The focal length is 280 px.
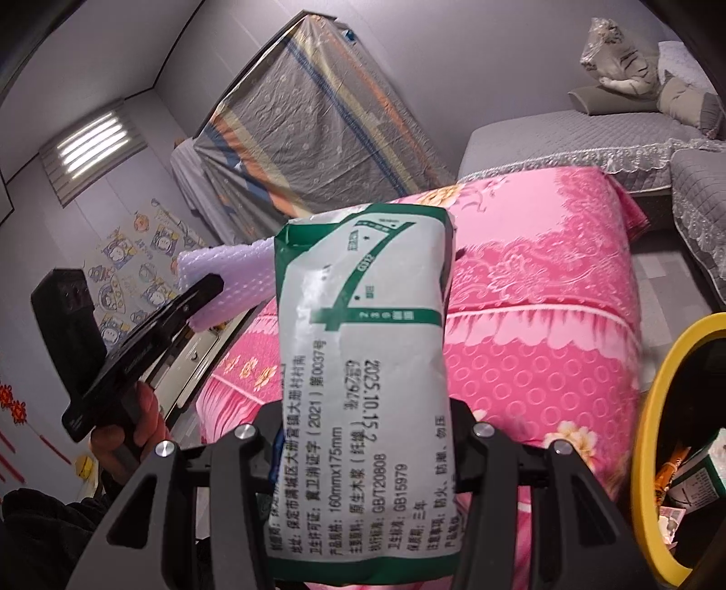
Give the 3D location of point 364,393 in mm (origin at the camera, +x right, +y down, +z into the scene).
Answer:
(0, 22, 70)

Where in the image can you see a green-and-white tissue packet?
[363,363]

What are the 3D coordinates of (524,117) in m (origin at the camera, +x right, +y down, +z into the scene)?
(1.018, -1.209, 1.231)

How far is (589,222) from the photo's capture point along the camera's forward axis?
0.893 ft

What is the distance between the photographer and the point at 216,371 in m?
0.606

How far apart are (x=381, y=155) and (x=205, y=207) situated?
1.866 metres

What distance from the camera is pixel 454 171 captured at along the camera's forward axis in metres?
1.775

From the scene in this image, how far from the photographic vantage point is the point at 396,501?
5.8 cm

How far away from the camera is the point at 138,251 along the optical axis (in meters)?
1.871

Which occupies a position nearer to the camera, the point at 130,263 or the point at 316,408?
the point at 316,408

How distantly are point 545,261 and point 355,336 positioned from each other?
30.1 cm

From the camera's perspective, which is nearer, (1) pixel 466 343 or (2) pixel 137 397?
(2) pixel 137 397

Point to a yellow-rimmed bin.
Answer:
(654,431)

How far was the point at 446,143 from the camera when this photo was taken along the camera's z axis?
167.6cm

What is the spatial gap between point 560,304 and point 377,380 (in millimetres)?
249

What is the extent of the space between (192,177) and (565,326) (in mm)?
2936

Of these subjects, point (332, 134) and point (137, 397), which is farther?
point (332, 134)

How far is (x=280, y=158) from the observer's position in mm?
1648

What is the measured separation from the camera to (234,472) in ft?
0.193
